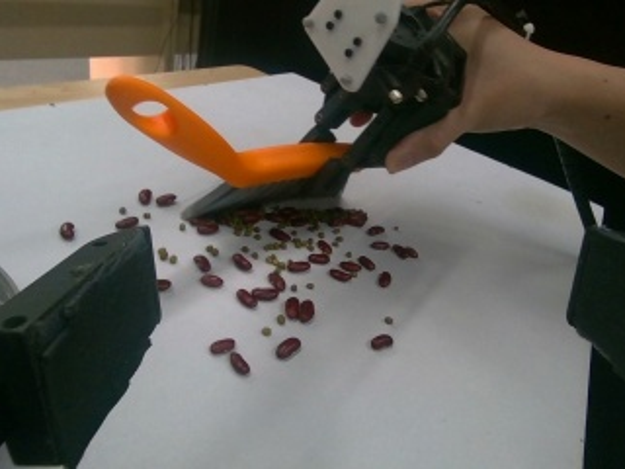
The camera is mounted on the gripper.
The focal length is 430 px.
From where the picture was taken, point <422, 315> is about 0.281 meters away.
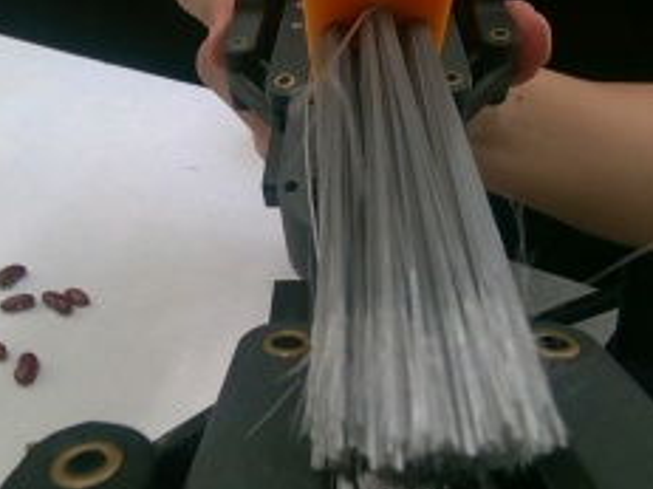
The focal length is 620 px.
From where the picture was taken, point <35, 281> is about 0.296 meters away.
